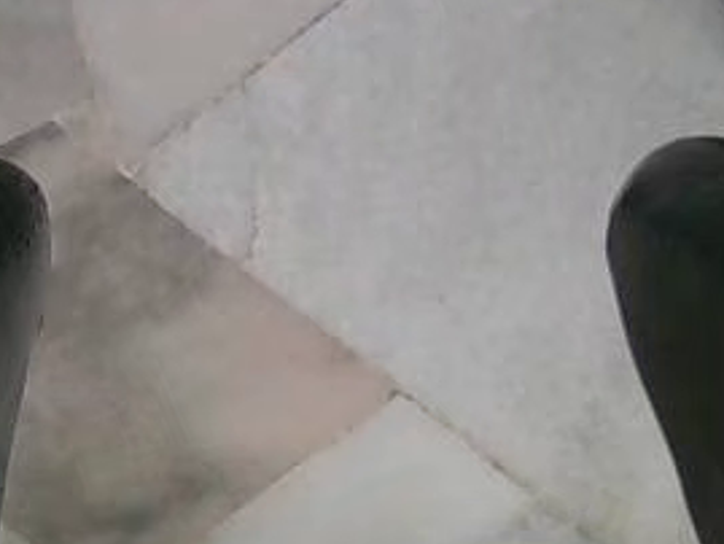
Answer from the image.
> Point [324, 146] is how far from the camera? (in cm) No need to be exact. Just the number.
66
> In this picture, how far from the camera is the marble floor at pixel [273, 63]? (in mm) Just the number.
643
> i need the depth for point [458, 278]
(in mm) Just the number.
673
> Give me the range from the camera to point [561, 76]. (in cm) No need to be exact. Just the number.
62
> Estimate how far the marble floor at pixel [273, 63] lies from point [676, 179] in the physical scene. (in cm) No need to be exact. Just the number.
56
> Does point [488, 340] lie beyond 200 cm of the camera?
no
